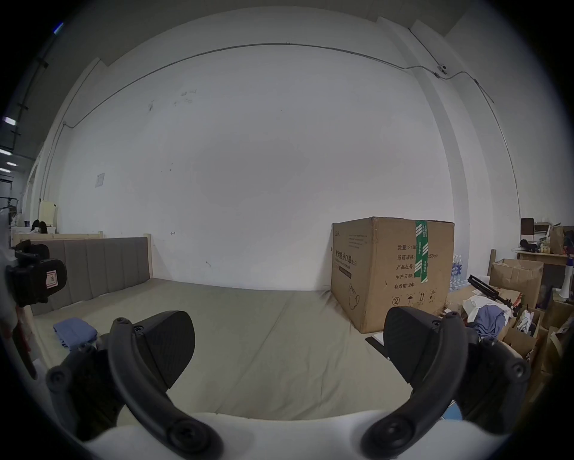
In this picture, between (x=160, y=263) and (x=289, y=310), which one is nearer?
(x=289, y=310)

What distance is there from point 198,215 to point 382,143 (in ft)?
5.46

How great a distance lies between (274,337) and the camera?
589 millimetres

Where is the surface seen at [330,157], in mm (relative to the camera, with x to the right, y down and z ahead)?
(340, -561, 1214)

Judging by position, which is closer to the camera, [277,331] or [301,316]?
[277,331]

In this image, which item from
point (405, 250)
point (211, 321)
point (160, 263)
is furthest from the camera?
point (160, 263)

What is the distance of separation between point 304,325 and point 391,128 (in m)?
1.74

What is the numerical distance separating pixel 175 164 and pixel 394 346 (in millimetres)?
1658

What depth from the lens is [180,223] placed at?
119.8 cm

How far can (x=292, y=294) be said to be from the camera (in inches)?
43.40

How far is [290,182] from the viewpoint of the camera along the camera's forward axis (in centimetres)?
121.1

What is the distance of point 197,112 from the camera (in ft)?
3.98

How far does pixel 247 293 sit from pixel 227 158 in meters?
1.02

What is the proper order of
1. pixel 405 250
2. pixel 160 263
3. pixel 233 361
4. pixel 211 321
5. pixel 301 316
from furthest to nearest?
1. pixel 160 263
2. pixel 301 316
3. pixel 211 321
4. pixel 405 250
5. pixel 233 361

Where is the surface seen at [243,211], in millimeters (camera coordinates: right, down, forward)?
(-310, -136, 1205)

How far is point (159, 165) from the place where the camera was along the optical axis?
1.20 metres

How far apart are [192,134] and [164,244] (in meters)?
0.99

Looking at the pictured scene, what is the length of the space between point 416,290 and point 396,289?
0.407 feet

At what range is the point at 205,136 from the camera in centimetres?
120.9

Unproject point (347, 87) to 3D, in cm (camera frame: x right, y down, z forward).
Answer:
(60.1, -140.8, 121.8)

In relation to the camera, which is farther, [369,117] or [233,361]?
[369,117]

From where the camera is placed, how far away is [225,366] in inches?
15.43

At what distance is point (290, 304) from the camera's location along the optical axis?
93.3 centimetres
